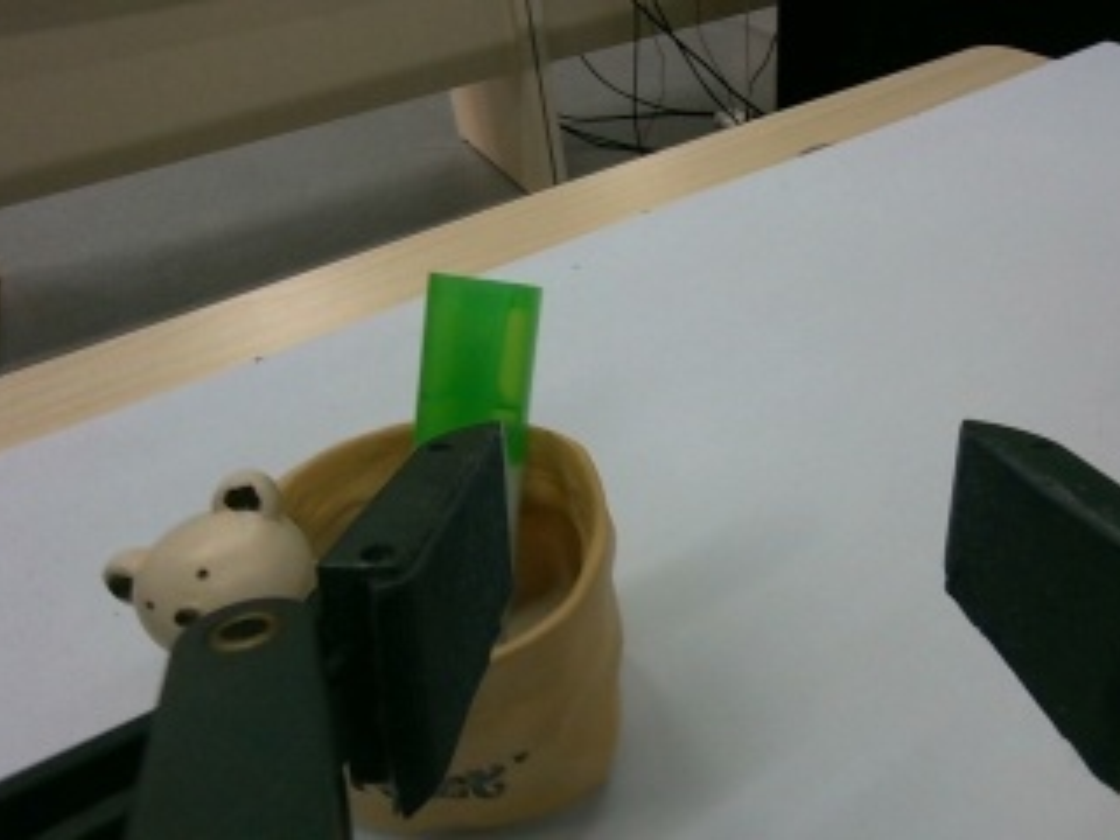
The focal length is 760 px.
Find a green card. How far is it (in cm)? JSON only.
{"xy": [477, 358], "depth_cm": 16.1}
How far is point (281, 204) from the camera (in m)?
1.971
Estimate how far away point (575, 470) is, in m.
0.169
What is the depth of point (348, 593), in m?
0.069
